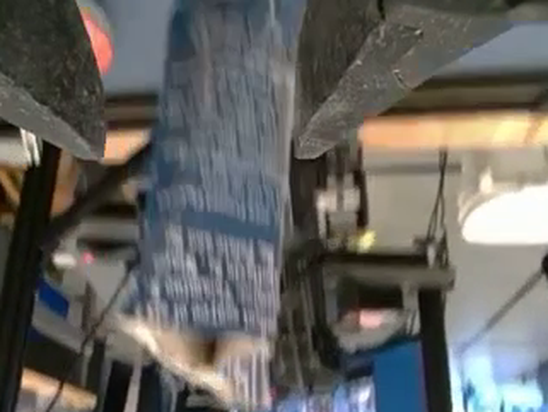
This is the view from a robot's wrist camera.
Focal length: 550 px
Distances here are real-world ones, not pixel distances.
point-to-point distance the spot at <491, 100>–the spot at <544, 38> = 11.4 centimeters.
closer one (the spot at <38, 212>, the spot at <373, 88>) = The spot at <373, 88>.
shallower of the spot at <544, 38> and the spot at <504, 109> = The spot at <544, 38>.
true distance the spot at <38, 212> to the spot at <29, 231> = 3.0 centimeters.
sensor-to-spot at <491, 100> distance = 78.6 centimeters.
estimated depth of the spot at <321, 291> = 72.1 centimeters.
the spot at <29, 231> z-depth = 71.5 centimeters.
